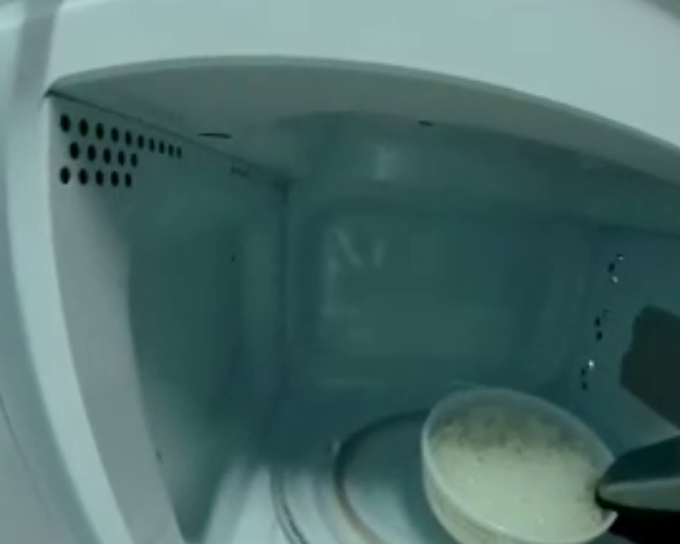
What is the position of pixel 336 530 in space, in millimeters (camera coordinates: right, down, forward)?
(-7, 132, 169)

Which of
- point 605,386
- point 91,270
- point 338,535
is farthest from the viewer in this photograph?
point 605,386

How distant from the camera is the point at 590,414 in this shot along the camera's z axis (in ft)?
0.912

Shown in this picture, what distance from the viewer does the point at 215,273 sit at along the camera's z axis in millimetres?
192

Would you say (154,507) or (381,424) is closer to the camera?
(154,507)

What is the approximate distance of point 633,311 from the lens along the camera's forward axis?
0.833 ft

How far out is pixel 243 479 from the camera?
7.80 inches

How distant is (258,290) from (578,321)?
290mm

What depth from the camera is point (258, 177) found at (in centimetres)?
24.0

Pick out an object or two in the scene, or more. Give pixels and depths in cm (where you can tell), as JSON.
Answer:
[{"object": "bowl", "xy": [512, 479]}, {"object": "turntable", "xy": [343, 510], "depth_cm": 18.6}]

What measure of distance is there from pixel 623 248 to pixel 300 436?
1.019 feet

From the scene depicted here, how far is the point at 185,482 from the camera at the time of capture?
0.132m

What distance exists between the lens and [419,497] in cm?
19.4

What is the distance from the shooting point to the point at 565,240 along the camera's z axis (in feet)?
1.055

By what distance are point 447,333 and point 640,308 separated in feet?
0.570

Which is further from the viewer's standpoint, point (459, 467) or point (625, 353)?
point (625, 353)

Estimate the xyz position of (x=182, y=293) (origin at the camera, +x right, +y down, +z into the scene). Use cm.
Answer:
(-5.9, 0.6, 14.6)

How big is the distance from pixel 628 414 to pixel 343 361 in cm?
25.4
